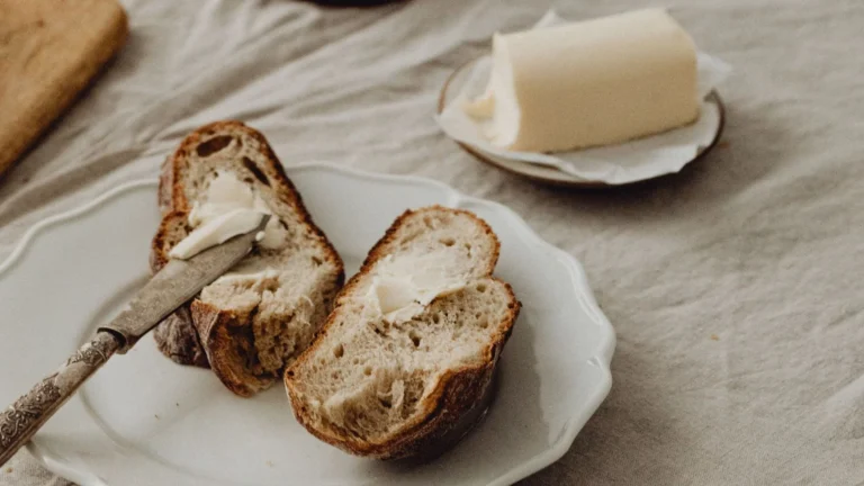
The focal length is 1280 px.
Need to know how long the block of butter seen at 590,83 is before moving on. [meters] about 0.111 m
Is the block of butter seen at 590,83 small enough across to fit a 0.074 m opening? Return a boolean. true
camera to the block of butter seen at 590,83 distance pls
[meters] about 0.599 m
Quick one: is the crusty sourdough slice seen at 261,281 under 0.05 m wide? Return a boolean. false
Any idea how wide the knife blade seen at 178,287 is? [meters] about 0.015 m
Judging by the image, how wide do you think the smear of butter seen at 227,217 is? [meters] about 0.026 m
